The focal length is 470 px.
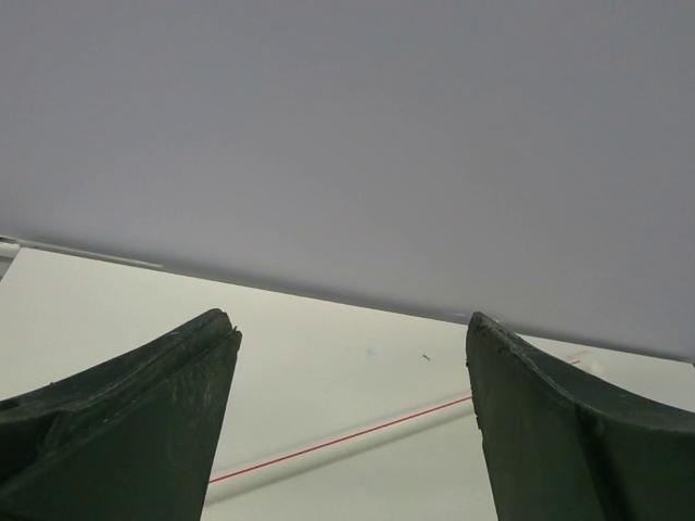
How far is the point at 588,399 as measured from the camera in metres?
0.076

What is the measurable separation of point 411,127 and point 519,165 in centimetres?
13.7

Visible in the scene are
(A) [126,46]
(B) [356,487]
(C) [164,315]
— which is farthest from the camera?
(C) [164,315]

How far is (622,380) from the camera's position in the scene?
75.1cm

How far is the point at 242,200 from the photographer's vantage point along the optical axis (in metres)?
0.542

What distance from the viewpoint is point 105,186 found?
0.525m

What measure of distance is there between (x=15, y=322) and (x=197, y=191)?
233mm

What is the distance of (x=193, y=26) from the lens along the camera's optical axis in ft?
1.331

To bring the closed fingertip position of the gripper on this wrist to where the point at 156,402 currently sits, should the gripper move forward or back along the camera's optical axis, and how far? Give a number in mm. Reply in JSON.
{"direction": "back", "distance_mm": 52}

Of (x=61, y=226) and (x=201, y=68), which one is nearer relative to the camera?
(x=201, y=68)

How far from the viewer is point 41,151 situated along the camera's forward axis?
0.492 metres

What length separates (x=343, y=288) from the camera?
659 mm

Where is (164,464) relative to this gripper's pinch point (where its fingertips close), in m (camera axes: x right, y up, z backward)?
(-0.039, -0.025, 0.049)

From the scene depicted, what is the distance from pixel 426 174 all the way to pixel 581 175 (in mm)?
182

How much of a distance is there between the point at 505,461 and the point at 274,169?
450mm

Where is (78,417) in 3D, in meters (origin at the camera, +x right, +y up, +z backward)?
(-0.041, -0.024, -0.072)

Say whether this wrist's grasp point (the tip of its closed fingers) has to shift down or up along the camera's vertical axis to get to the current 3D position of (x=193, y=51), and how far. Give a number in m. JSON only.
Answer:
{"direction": "up", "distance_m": 0.203}

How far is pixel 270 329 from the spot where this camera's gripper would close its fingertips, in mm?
455

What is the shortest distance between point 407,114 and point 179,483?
1.393 feet

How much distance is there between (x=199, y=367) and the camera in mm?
118

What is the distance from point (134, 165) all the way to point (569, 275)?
0.578m

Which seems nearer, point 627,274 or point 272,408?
point 272,408

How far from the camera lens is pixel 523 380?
0.293 feet

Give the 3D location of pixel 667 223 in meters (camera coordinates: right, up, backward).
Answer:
(0.418, 0.049, -0.596)

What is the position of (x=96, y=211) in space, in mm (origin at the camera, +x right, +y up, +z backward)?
(-289, 57, -550)

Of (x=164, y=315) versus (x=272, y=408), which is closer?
(x=272, y=408)

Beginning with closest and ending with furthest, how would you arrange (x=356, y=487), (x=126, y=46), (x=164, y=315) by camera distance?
(x=126, y=46) → (x=356, y=487) → (x=164, y=315)
